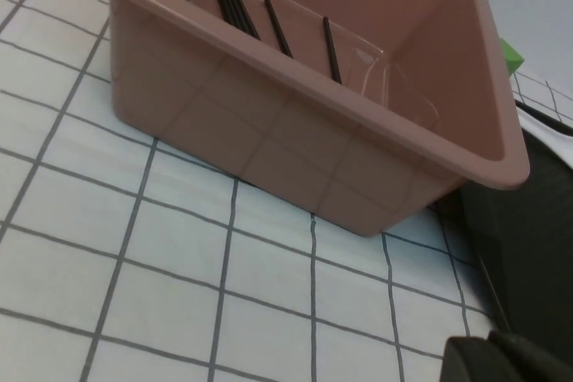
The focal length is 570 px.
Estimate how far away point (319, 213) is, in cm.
32.3
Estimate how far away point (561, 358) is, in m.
0.332
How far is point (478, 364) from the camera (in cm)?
10.2
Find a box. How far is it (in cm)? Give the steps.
Position in the image: (298, 140)
Edge pixels: (119, 118), (517, 118)
Span in the image = 517 - 119 = 398 px
Real span ≈ 21.2 cm
Distance from the camera = focal length * real span / span in the image = 570 * 21.2 / 398 = 30.4 cm
